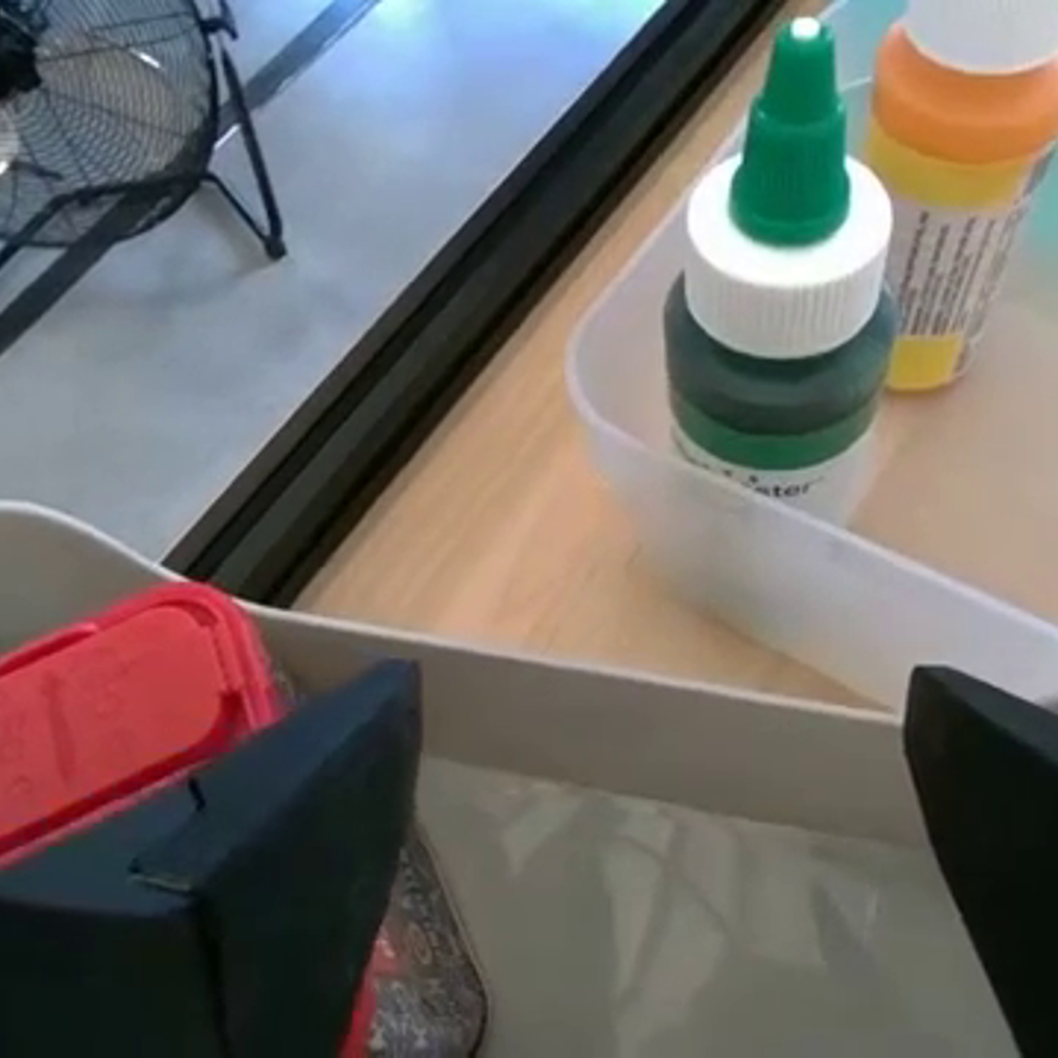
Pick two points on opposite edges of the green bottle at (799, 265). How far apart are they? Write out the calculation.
Physical size ≈ 2.6 cm
Opposite edges: (690, 246), (884, 280)
Apparent size = √((884 − 690)² + (280 − 246)²) = 197 px
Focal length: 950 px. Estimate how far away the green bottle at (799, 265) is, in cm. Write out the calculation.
Distance = focal length × physical size ÷ apparent size = 950 × 2.6 ÷ 197 = 12.5 cm
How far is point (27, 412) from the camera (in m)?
1.37
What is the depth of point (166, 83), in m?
1.28
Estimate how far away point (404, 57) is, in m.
1.70
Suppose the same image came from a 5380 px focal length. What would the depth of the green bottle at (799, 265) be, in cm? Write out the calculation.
Distance = focal length × physical size ÷ apparent size = 5380 × 2.6 ÷ 197 = 71.0 cm
